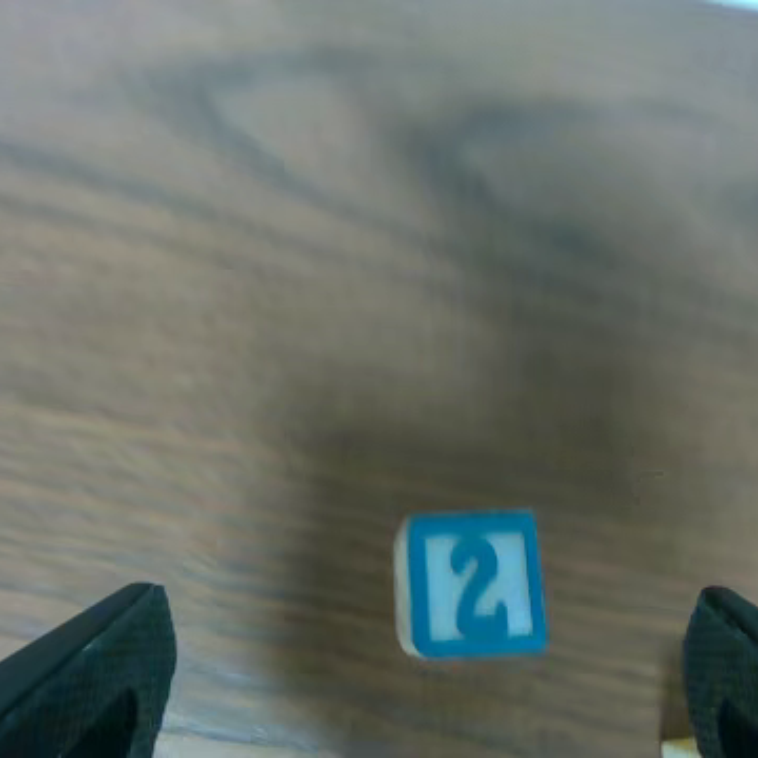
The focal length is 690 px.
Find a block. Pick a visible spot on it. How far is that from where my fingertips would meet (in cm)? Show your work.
Where the fingertips would meet: pixel (417, 622), depth ≈ 9.5 cm
Block: pixel (468, 554), depth ≈ 15.4 cm
Ahead = object depth − fingertip depth = 15.4 − 9.5 = 5.9 cm
Right of the fingertips ≈ 1.1 cm
Down from the fingertips ≈ 0.6 cm
Distance = √(ahead² + right² + down²) = √(5.9² + 1.1² + 0.6²) = 6.0 cm
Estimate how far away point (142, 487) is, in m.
0.181
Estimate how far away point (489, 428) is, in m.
0.199
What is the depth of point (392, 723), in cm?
16.8
